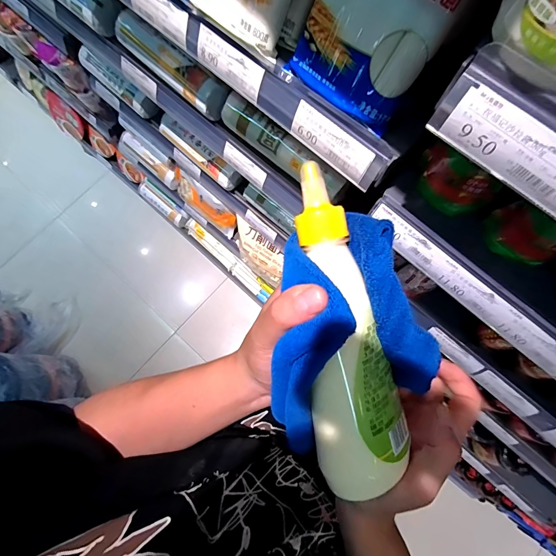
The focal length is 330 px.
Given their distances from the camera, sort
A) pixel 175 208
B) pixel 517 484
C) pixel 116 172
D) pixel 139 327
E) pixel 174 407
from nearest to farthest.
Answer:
pixel 174 407
pixel 517 484
pixel 175 208
pixel 116 172
pixel 139 327

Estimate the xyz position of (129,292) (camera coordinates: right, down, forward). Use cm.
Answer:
(-75.5, 7.7, 169.1)

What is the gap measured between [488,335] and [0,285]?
195.1 centimetres

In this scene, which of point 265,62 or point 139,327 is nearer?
point 265,62

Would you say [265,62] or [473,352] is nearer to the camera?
[265,62]

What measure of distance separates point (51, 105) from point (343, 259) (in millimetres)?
1686

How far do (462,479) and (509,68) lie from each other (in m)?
1.34

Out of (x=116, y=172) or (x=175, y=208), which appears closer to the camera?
(x=175, y=208)

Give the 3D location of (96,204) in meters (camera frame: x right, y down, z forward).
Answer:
(-0.858, -0.348, 1.586)

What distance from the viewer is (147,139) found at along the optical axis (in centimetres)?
98.2

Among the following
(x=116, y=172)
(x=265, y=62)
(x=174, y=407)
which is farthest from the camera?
(x=116, y=172)

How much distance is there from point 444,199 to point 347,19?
0.21 meters

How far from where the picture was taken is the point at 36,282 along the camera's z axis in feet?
5.19

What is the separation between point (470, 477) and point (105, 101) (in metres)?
1.68

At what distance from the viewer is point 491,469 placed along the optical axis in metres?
0.94

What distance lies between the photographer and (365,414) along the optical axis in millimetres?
197

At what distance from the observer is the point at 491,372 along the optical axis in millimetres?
559

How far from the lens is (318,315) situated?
0.18 meters

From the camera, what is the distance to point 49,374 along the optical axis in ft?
3.98

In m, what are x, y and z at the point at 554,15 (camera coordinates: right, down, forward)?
(0.146, -0.138, 0.178)

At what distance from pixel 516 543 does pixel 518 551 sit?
2.9 cm

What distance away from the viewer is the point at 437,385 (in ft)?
0.92

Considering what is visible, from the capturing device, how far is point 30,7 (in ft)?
2.70
